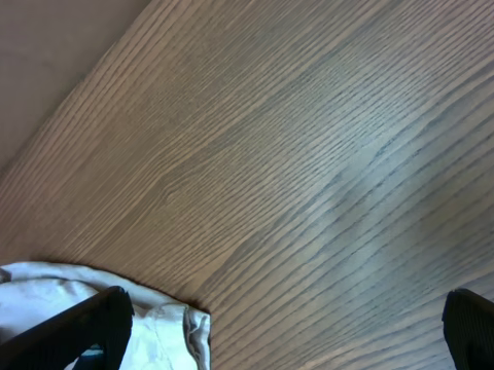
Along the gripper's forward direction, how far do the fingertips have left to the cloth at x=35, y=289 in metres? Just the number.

0.22

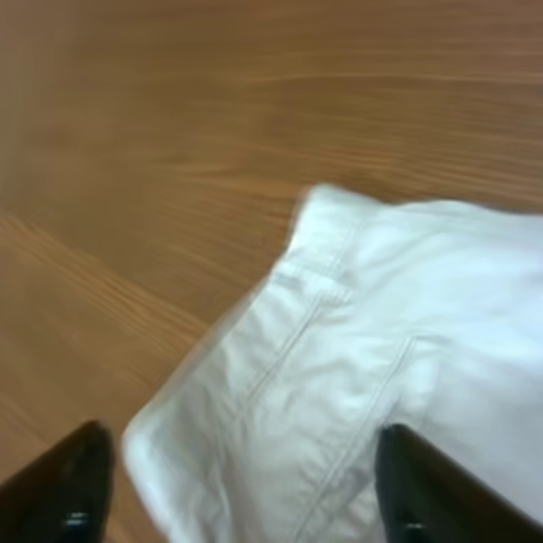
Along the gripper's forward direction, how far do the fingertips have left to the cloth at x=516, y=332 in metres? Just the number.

0.13

